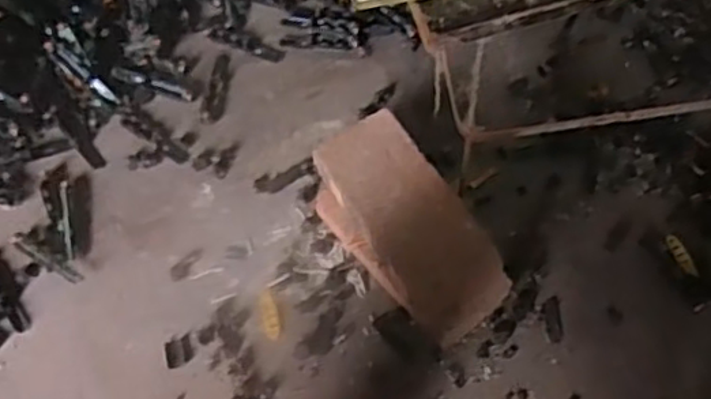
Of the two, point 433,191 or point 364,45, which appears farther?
point 364,45

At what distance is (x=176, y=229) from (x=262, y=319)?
0.487ft

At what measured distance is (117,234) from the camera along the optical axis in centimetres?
90.6

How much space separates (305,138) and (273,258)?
15.8 centimetres

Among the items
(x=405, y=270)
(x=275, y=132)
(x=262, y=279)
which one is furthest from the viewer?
(x=275, y=132)

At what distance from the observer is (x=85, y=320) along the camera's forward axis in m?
0.860

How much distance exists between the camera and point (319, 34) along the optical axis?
39.07 inches

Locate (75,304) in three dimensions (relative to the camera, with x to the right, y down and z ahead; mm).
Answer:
(-299, 113, 868)

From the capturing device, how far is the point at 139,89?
0.976 m

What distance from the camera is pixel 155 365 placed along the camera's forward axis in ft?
2.737

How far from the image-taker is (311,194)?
2.984ft

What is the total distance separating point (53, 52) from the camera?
0.954 metres

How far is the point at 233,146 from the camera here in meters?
0.949

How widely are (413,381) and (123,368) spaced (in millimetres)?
301

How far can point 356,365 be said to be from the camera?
0.820m

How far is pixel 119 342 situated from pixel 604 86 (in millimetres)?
625

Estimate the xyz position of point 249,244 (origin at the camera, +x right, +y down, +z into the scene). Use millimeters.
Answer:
(-116, 50, 888)

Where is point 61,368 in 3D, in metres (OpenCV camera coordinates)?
(-0.303, 0.176, 0.837)

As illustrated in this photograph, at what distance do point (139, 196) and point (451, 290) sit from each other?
380mm

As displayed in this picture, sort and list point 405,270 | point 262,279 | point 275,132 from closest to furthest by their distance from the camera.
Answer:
point 405,270
point 262,279
point 275,132

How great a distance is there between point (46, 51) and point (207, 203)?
0.262 meters

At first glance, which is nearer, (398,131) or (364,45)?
(398,131)
